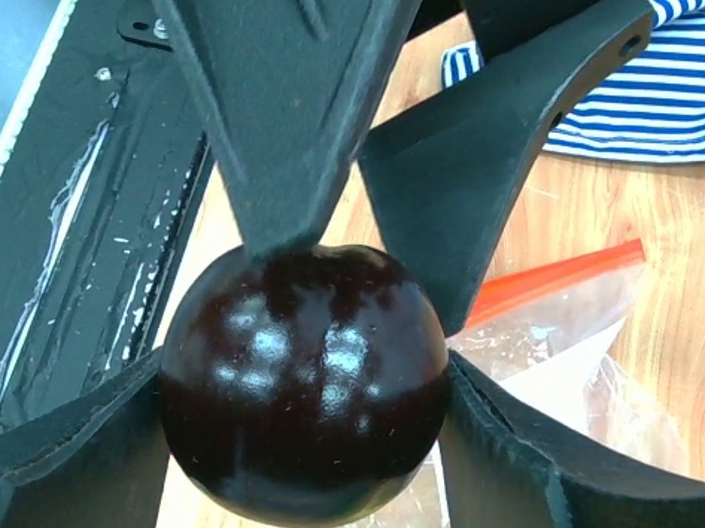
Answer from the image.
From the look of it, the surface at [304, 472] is 0.102m from the camera.
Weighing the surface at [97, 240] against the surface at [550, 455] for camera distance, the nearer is the surface at [550, 455].
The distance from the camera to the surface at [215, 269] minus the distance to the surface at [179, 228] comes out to -0.243m.
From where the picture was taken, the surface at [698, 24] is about 0.386m away.
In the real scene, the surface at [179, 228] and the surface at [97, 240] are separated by 0.051m, point to point.
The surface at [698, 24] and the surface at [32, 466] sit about 0.449m from each other.
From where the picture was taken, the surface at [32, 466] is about 0.073m away.
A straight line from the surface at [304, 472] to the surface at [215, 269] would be 0.046m long.
